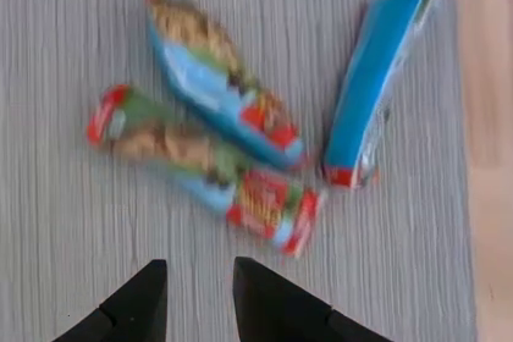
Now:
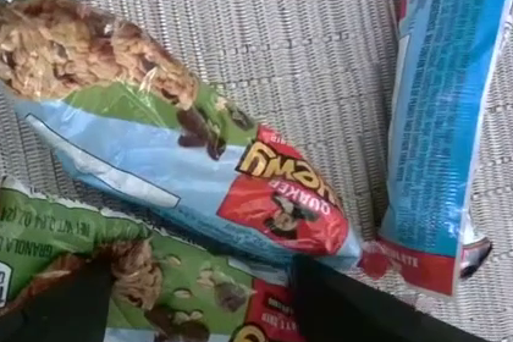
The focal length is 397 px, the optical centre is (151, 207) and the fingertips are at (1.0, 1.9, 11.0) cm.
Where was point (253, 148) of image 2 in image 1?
[258, 97]
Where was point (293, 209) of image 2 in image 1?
[273, 128]
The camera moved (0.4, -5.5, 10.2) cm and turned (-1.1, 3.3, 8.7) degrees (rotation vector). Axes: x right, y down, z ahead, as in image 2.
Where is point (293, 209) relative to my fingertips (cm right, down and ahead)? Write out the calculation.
Match in image 1: (273, 128)
Lens distortion: small
Without the rotation = (273, 128) rotated by (1.1, -3.3, -8.7) degrees = (235, 106)
Disparity in y = 106 - 209 = -103 px
Pixels from centre = 106 - 207 = -101 px
Depth = (focal length * move down - pixels from centre * move ahead) / disparity = (397 * (-5.5) - (-101) * 10.2) / (-103) = (-2183.5 - (-1030.2)) / (-103) = -1153.3 / (-103) = 11.2 cm
Right of the camera = (x - centre x) * depth / focal length = (293 - 151) * 11.2 / 397 = 4.0 cm
Down from the camera = (y - centre y) * depth / focal length = (209 - 207) * 11.2 / 397 = 0.1 cm
Offset = (right, down, depth) - fingertips = (4.0, 0.1, 11.2) - (1.0, 1.9, 11.0) = (3.0, -1.8, 0.2) cm
Between the fingers? maybe
